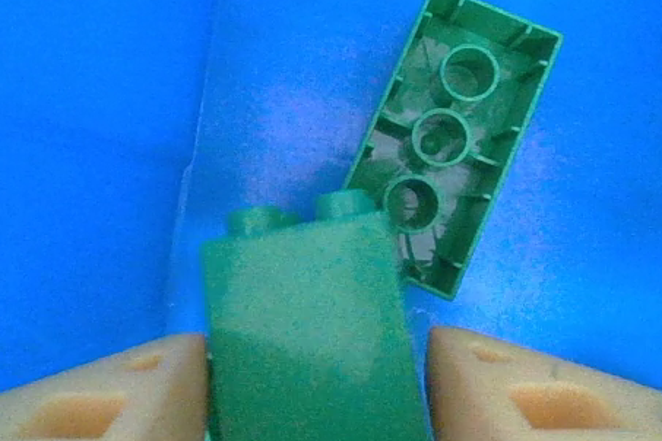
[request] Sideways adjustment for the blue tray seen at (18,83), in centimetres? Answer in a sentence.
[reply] Measured left/right from the fingertips, the blue tray seen at (18,83) sits 3.8 cm left.
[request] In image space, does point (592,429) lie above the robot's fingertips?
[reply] No.
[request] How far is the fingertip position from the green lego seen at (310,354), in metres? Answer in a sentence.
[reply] The distance separating the green lego seen at (310,354) from the fingertips is 0.004 m.
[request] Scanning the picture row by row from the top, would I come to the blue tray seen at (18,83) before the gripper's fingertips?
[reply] Yes.
